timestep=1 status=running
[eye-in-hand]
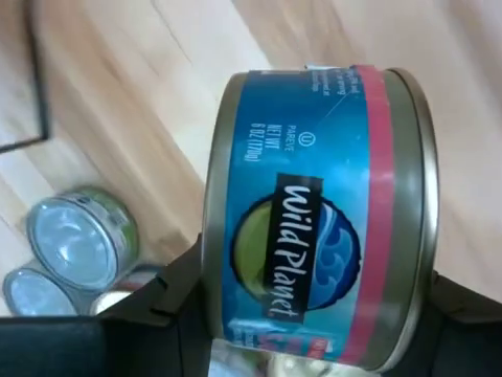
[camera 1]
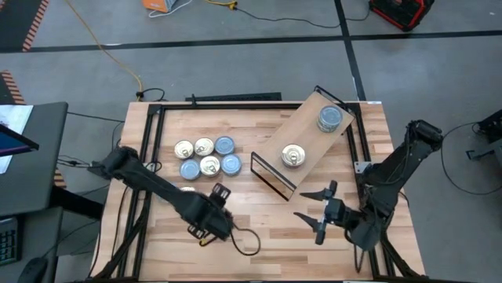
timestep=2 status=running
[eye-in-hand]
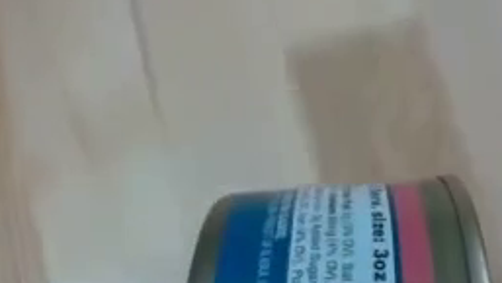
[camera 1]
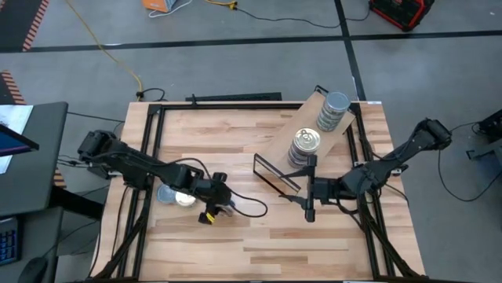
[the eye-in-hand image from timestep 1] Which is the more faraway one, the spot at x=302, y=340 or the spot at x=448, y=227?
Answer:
spot at x=448, y=227
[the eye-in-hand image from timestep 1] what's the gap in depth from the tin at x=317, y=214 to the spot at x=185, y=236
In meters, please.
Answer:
0.199
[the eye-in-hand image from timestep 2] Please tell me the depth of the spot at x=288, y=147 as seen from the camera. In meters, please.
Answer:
0.198
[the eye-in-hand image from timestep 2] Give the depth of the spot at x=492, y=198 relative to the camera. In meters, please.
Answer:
0.193
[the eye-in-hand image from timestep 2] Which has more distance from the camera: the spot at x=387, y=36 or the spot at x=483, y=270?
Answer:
spot at x=387, y=36
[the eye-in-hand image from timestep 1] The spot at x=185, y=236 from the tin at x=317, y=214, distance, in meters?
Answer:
0.211
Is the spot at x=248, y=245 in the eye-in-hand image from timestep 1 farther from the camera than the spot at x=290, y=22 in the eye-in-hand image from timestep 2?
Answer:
No
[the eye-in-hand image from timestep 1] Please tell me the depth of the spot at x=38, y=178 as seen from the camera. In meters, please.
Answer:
0.289
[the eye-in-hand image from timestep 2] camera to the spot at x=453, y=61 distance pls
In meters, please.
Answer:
0.207
